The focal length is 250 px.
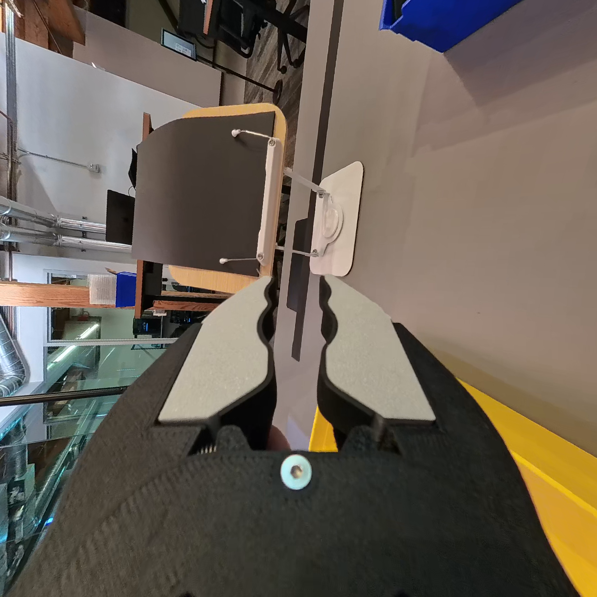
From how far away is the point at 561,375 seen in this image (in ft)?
0.739

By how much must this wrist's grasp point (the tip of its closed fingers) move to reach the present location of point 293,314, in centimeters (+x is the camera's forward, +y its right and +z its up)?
(57.3, -1.5, -5.7)

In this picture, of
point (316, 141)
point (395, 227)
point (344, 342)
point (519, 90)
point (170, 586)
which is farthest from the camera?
point (316, 141)

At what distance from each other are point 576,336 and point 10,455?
569.5 centimetres

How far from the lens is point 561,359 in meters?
0.226

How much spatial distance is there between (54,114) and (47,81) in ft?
1.280

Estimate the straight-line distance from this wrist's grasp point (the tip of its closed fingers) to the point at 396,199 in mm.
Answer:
338

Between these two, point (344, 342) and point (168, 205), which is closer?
point (344, 342)

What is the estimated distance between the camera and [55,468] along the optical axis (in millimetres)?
4560

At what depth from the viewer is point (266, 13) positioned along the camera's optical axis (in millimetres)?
1973

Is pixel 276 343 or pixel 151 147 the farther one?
pixel 276 343

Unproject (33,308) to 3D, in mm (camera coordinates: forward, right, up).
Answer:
(3110, -3288, -122)

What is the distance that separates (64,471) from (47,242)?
15.100 feet

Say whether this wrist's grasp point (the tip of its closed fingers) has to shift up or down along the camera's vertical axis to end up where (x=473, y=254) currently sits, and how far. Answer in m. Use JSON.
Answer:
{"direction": "up", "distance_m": 0.042}

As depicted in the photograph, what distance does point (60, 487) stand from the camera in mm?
4820

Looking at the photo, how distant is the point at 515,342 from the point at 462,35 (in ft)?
1.241

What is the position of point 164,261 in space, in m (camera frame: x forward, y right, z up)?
(0.538, -0.287, 0.079)

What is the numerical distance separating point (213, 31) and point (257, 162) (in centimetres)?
269.8

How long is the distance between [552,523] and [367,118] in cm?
60.6

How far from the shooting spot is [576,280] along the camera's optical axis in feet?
0.719

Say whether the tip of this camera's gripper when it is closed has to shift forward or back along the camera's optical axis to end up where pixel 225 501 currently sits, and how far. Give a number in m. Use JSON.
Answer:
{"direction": "back", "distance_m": 0.098}

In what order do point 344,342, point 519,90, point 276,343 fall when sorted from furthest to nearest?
point 276,343, point 519,90, point 344,342

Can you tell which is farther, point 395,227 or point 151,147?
point 151,147

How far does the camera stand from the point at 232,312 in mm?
99

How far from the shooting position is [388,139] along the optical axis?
424 mm

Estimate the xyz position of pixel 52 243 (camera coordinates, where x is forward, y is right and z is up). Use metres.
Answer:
(3.380, -3.321, 0.745)

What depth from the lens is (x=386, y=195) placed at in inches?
16.64
